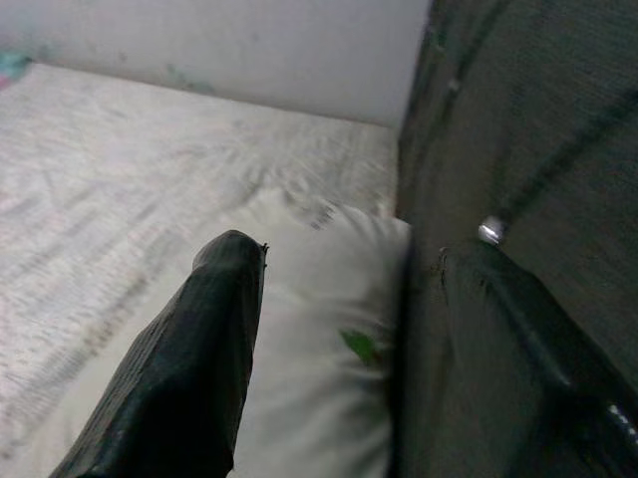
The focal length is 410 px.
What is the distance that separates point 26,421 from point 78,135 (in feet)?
2.60

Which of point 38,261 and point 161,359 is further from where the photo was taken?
point 38,261

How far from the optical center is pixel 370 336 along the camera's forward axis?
1.448ft

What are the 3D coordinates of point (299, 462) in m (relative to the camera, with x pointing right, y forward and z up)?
(-0.016, 0.314, -0.176)

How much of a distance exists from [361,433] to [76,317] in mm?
458

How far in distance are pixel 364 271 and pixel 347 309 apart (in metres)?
0.08

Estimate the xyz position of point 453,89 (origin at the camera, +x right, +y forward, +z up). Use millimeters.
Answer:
(171, 523, 186)

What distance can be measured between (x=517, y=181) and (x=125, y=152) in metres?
0.98

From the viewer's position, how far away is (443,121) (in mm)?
547

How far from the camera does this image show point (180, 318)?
66 millimetres

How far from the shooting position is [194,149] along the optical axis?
1054mm

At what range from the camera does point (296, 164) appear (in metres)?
1.04

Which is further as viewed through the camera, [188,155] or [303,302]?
[188,155]

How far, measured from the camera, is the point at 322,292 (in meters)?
0.46

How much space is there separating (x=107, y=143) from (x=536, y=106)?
104.0 centimetres

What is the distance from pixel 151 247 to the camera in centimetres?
73.3

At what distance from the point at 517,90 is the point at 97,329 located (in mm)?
591

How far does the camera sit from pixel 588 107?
182mm

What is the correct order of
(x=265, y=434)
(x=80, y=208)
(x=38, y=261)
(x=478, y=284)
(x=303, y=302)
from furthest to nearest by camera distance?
1. (x=80, y=208)
2. (x=38, y=261)
3. (x=303, y=302)
4. (x=265, y=434)
5. (x=478, y=284)

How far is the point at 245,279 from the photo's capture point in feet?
0.26

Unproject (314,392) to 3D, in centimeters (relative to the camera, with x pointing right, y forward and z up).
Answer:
(-0.5, 36.0, -14.0)

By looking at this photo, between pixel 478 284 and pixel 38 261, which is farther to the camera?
pixel 38 261

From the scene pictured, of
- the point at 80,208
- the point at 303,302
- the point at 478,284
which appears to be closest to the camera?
the point at 478,284
